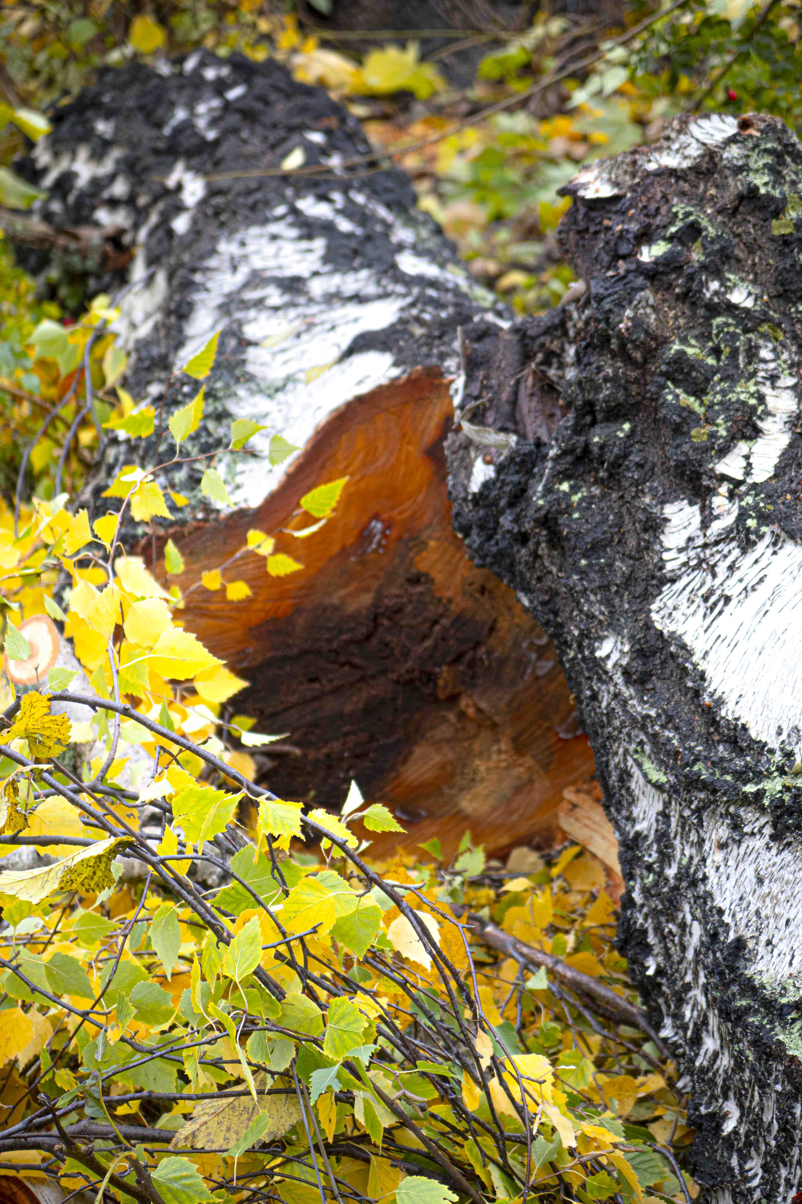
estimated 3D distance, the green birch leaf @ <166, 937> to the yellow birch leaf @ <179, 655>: 7.0 in
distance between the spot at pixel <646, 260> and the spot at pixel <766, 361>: 4.8 in
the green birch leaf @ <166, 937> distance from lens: 25.8 in
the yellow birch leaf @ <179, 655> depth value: 28.1 in
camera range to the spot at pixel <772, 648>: 29.5 in
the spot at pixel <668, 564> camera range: 32.1 in
